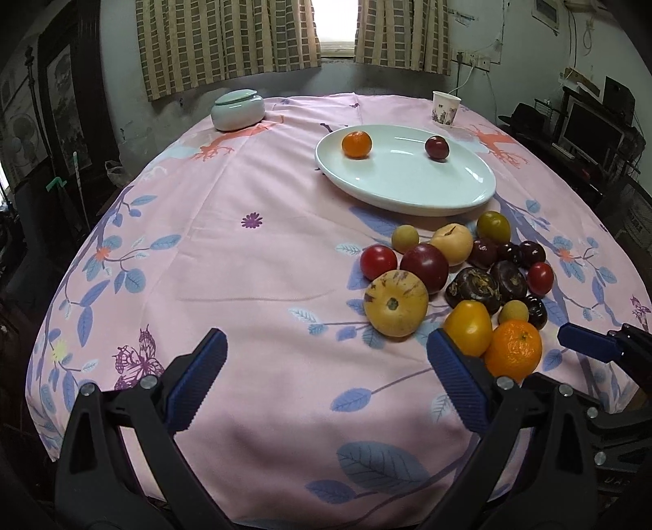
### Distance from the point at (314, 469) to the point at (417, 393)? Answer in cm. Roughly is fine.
8

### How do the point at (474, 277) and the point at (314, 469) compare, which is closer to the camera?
point at (314, 469)

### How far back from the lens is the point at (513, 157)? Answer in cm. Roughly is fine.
39

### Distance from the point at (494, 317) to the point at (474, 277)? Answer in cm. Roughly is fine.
4

